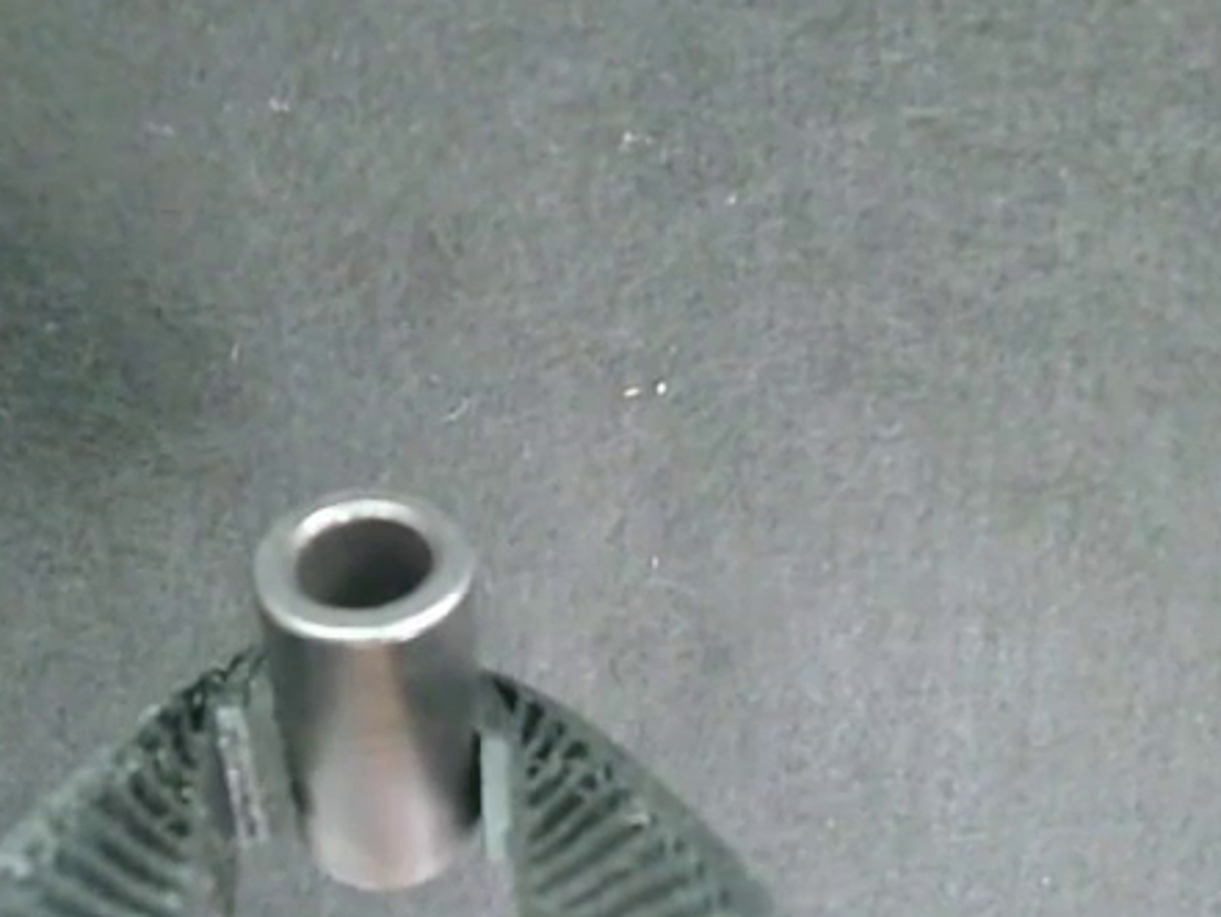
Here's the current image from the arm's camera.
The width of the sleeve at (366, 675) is 1.8 centimeters.
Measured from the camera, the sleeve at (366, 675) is 10.4 centimeters away.
